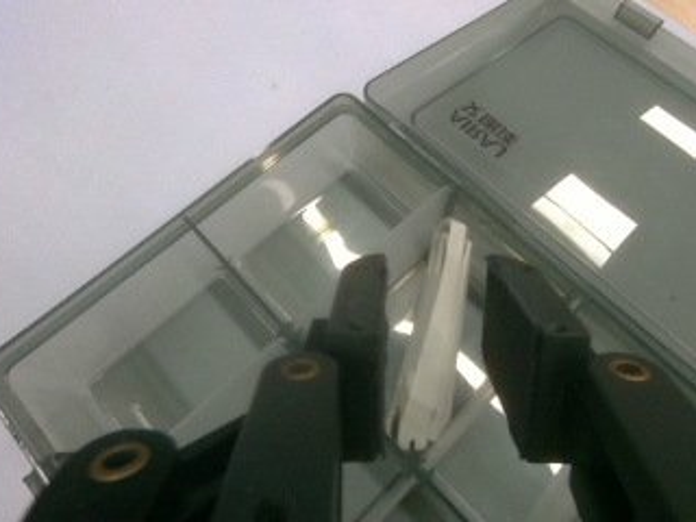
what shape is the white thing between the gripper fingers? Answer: It's long and narrow, like a slim bar.
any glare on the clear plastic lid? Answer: yes, bright light reflections
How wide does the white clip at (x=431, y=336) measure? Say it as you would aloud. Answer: fifteen millimetres
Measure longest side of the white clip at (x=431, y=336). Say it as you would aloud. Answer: sixty-nine millimetres
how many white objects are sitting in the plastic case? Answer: There is one white object in the case.
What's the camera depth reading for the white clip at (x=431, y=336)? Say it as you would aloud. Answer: one hundred forty-one millimetres
